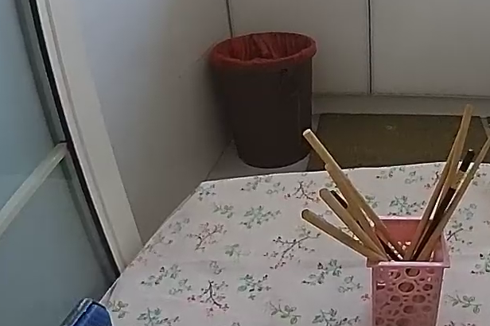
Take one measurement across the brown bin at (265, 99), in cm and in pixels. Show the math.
Real size ~ 24.8 cm
Edge pixels: (215, 100), (312, 100)
Apparent size = 312 - 215 = 97 px
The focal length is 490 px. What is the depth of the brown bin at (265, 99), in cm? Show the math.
Distance from the camera = focal length * real size / apparent size = 490 * 24.8 / 97 = 125.3 cm
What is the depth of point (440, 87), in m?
1.381
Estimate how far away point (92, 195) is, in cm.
54.3
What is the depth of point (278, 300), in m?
0.543
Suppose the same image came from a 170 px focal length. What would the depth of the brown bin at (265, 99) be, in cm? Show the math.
Distance from the camera = focal length * real size / apparent size = 170 * 24.8 / 97 = 43.5 cm
